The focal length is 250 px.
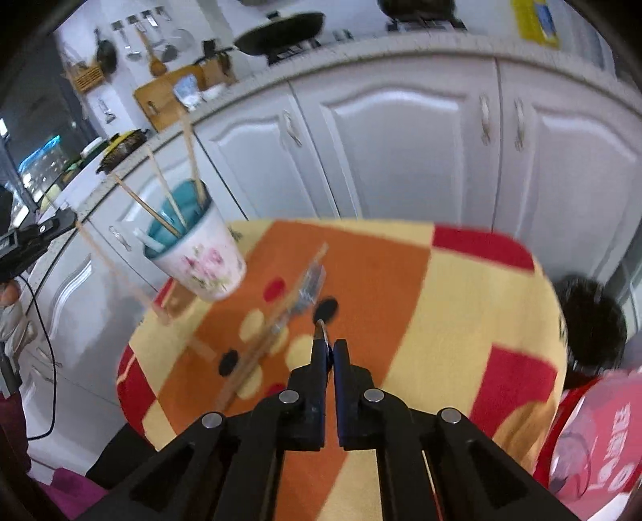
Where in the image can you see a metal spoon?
(321,330)

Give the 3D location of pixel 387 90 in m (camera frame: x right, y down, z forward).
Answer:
(0.126, -0.384, 0.365)

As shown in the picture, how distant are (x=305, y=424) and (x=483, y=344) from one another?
0.619 feet

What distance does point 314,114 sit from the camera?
1.578ft

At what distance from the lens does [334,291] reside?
0.913 feet

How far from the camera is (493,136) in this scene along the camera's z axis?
0.331m

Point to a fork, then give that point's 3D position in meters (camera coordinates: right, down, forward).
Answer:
[307, 287], at (-0.018, 0.003, 0.287)

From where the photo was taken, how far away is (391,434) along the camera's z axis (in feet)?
0.198

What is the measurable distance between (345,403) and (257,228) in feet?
1.261

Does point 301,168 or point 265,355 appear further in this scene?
point 301,168

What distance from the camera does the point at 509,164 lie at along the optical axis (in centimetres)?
35.6

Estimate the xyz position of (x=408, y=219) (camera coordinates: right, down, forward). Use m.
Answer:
(0.231, -0.177, 0.631)

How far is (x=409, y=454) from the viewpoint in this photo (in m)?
0.052

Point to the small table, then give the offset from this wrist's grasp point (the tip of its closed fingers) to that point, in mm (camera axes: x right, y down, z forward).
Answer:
(462, 305), offset (135, -16, 87)

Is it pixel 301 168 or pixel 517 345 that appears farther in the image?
pixel 301 168

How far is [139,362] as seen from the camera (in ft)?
1.030

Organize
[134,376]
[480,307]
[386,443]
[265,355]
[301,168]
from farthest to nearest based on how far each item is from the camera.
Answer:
[301,168], [134,376], [265,355], [480,307], [386,443]

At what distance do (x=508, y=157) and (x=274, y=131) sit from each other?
573 millimetres

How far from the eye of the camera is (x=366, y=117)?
438 millimetres

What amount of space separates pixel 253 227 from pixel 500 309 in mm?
394
